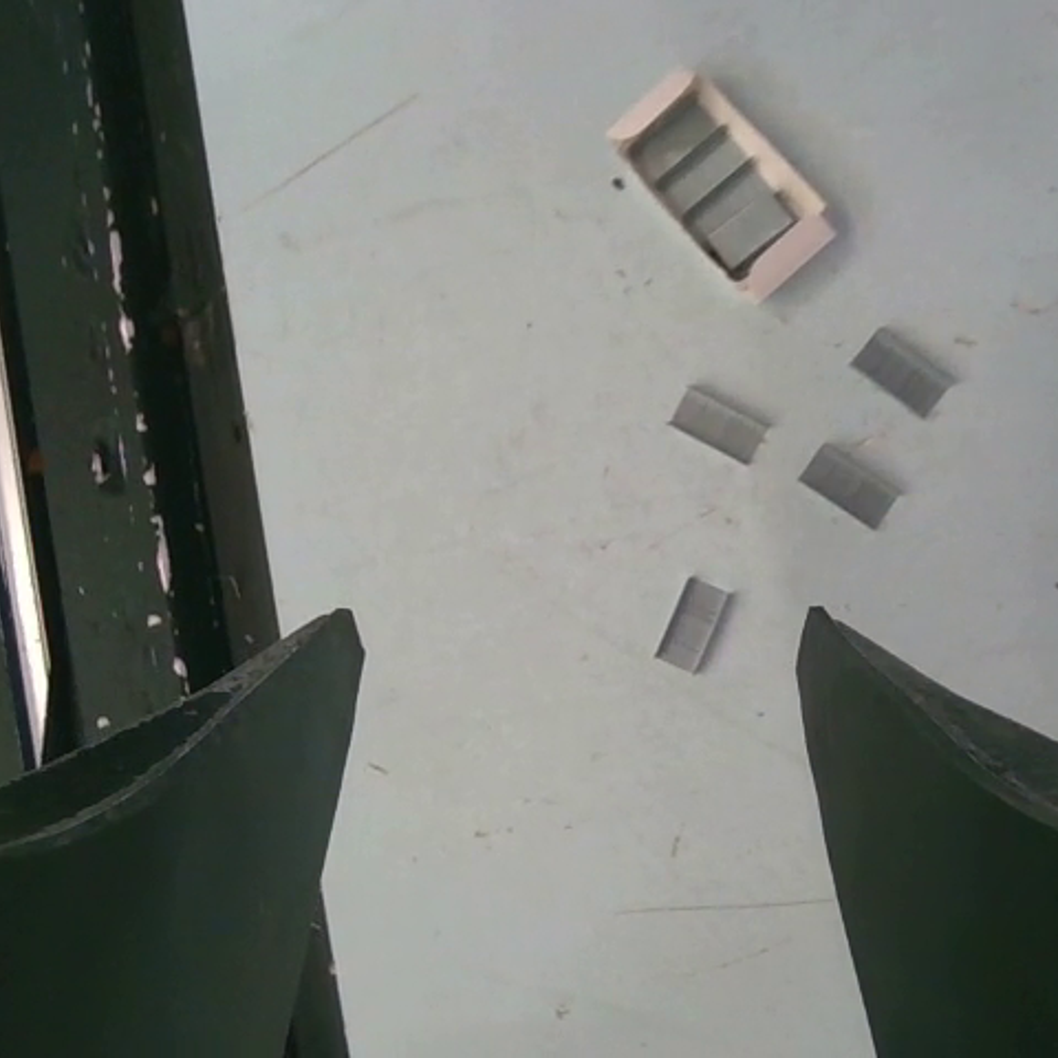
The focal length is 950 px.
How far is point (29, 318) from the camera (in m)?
0.315
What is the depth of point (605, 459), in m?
0.285
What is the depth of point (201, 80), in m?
0.306
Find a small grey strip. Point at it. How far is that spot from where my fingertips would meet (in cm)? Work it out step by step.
Where the fingertips would meet: pixel (575, 637), depth ≈ 14.9 cm
Small grey strip: pixel (840, 479), depth ≈ 27.4 cm
Forward = object depth - fingertip depth = 27.4 - 14.9 = 12.5 cm
Right of the fingertips ≈ 7.5 cm
Down from the fingertips ≈ -3.1 cm
Total distance = √(forward² + right² + down²) = √(12.5² + 7.5² + (-3.1)²) = 14.9 cm
